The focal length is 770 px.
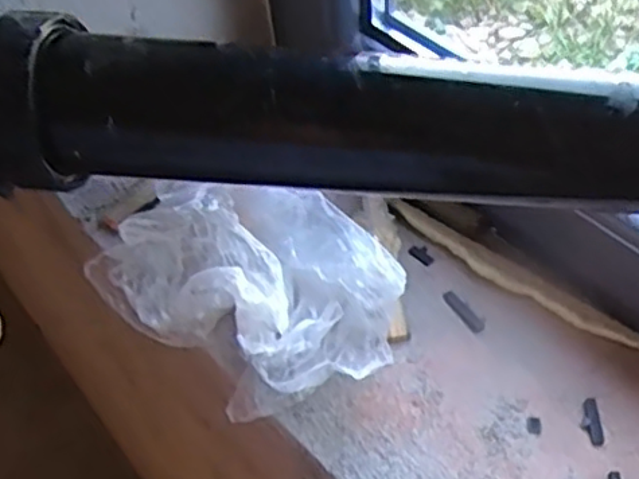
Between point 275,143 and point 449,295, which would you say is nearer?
point 275,143

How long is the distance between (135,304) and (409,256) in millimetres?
216

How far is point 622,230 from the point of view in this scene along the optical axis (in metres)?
0.484

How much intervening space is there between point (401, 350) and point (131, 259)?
216 millimetres

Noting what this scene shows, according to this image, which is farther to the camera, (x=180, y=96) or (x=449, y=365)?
(x=449, y=365)

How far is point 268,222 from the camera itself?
1.903 feet

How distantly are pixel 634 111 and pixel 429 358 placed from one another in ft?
1.099

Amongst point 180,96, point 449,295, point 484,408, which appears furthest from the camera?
point 449,295

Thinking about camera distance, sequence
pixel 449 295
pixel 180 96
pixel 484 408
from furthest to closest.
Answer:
pixel 449 295, pixel 484 408, pixel 180 96

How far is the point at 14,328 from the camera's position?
1507 mm

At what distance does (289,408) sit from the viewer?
0.548 metres

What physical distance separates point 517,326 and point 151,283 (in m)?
0.281

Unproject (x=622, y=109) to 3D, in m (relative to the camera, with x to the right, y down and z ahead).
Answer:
(0.106, -0.045, 0.260)

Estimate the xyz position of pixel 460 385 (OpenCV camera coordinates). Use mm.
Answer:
(104, 106, 545)

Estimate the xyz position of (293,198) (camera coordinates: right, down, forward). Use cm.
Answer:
(-1.5, -2.9, 57.5)

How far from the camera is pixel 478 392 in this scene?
1.767 ft

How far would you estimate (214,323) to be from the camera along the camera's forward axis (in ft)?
1.923

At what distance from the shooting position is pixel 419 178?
0.938 ft

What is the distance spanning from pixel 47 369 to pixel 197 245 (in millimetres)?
1140

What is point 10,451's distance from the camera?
1754 millimetres

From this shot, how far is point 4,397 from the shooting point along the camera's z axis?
1621 millimetres

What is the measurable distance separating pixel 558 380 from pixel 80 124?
1.260 ft
